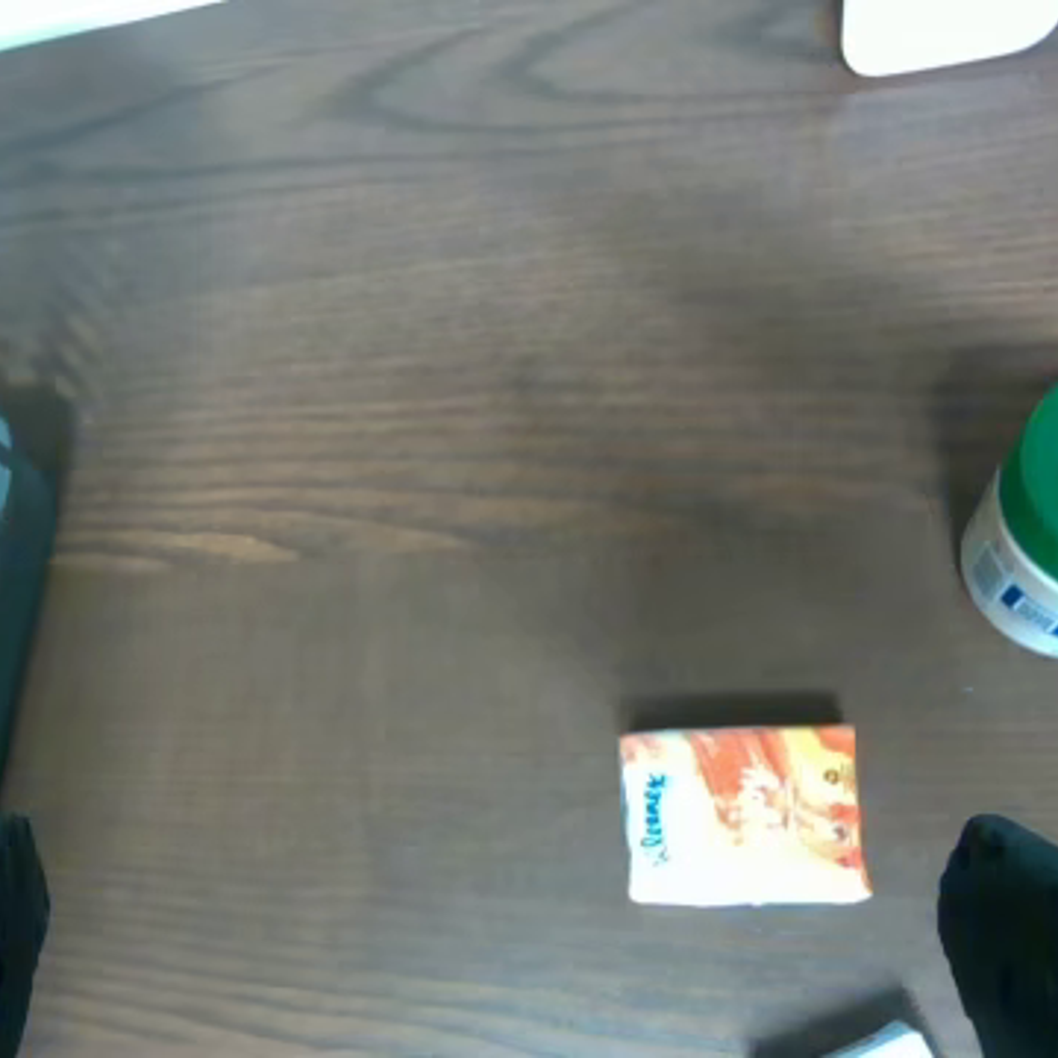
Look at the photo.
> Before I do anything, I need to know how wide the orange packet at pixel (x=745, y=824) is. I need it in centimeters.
I'd estimate 7.0 cm.
